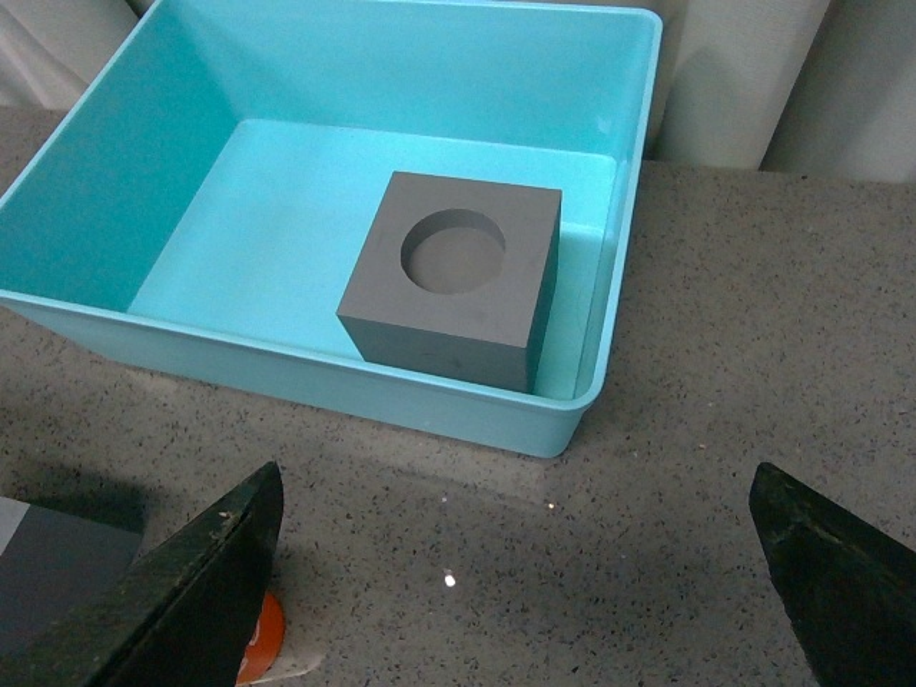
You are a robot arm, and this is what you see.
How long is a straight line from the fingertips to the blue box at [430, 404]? roughly 0.157 m
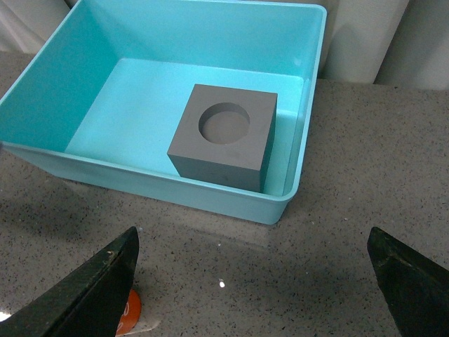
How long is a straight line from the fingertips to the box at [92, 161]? roughly 0.196 m
